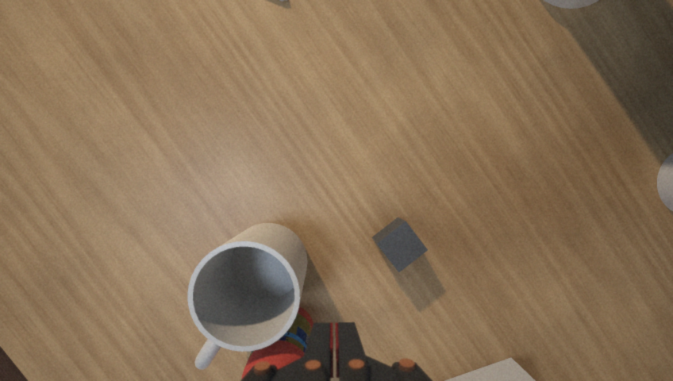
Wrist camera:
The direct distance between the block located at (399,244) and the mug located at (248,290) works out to 130 millimetres.
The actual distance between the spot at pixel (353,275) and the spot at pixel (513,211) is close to 147 millimetres.
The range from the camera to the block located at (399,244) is 254 millimetres.
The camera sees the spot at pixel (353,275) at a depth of 282 millimetres.
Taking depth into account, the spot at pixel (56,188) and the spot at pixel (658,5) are 525 millimetres apart.
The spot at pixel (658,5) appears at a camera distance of 283 millimetres.
